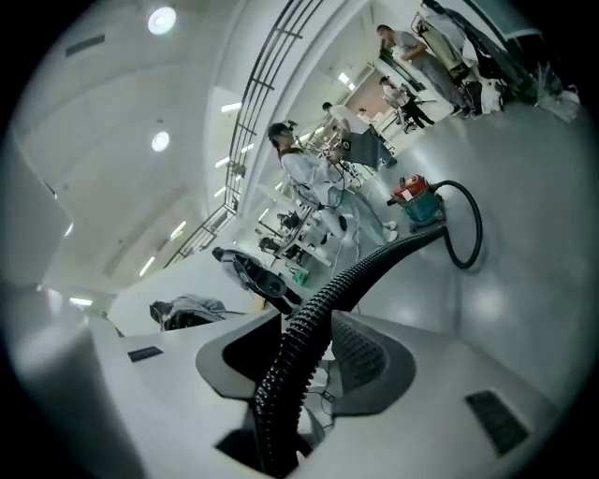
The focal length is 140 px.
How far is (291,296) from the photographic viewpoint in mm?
2498

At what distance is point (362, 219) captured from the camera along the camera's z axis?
1533 mm

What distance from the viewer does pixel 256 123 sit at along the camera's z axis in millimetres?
2990

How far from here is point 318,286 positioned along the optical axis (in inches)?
89.75

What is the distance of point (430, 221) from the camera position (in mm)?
993

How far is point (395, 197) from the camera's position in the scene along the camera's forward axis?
1.11 m

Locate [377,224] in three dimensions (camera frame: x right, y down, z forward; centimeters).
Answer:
(88.0, -21.8, 153.0)

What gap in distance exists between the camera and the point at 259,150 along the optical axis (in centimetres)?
333.1

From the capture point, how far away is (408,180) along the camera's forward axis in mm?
1004

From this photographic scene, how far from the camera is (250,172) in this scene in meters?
3.98
